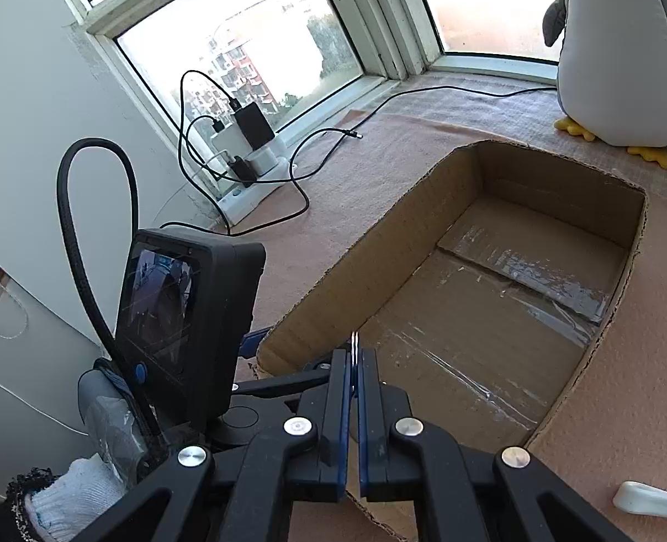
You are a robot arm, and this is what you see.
Question: Is the box near 490,306 out past 6 in from the camera?
Answer: Yes.

Question: What is the distance between the camera and pixel 86,177, in inches? Round it.
Answer: 14

Question: please estimate depth for pixel 529,121
I need it in inches. Round it.
Answer: 14

Question: Can you tell how far pixel 119,291 is from the camera, in inches? Round it.
Answer: 17

Question: From where this photo was taken, how far away is pixel 454,311, in inches? Round it.
Answer: 10

Question: What's the length of the vector from pixel 454,311 to pixel 485,359, in inches? Round it.
Answer: 2

Question: Tell me the distance from the camera to pixel 315,465. I need it in inches. Round it.
Answer: 3

